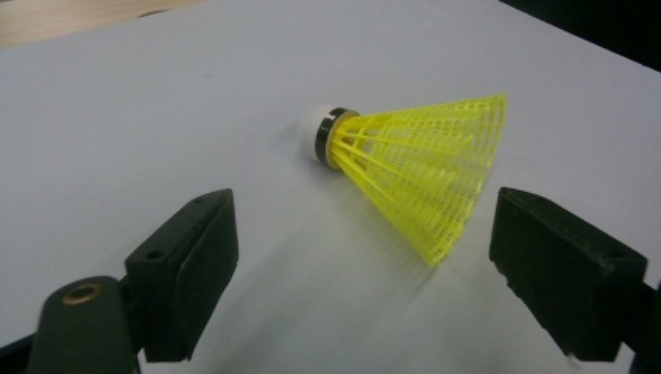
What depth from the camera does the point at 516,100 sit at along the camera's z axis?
0.215 metres

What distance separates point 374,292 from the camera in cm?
12.7

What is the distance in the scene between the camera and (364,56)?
8.84 inches

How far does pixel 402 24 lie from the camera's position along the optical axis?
0.849 feet

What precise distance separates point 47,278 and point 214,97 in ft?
0.359

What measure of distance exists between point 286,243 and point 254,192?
0.094ft

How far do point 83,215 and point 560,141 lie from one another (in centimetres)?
24.2

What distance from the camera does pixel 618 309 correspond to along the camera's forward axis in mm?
63

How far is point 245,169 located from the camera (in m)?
0.155

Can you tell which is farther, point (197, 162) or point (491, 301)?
point (197, 162)

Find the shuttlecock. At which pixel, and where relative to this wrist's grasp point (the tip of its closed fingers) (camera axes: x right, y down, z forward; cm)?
(413, 170), offset (1.7, -1.3, -0.5)

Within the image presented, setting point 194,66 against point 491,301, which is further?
point 194,66

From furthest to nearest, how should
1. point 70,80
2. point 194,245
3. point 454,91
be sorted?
1. point 454,91
2. point 70,80
3. point 194,245

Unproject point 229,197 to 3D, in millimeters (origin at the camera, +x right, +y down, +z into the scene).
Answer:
(-27, 3, 91)

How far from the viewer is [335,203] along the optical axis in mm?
150

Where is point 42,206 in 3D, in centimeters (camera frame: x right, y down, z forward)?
(-11.2, 0.7, 13.1)

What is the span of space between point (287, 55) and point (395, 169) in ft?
0.444

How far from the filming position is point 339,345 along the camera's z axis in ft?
0.374
